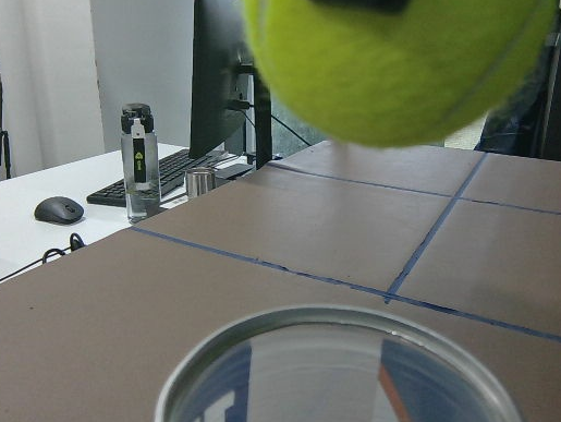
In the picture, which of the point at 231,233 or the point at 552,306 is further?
the point at 231,233

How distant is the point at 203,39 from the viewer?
965 mm

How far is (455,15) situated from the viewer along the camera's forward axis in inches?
5.71

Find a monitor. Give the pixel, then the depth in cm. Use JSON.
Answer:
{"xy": [216, 67], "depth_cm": 105.5}

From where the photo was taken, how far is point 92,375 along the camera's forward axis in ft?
1.460

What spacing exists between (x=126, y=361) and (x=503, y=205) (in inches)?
26.71

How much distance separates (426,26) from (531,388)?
0.387 meters

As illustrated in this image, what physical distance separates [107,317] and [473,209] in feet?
1.989

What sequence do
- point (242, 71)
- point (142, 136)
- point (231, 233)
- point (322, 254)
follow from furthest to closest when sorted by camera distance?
point (242, 71) → point (142, 136) → point (231, 233) → point (322, 254)

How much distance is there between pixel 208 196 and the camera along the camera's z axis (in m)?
0.902

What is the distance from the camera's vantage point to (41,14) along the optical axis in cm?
229.6

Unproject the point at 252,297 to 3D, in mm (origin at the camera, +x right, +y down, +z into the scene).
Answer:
(-32, 96, 572)

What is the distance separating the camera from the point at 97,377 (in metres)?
0.442

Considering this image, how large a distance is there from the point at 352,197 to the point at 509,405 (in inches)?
20.82

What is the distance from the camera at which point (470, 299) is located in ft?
1.858

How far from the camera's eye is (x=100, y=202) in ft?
3.820

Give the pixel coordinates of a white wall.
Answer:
(135,22)

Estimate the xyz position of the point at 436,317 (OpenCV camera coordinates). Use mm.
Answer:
(165, 113, 533)
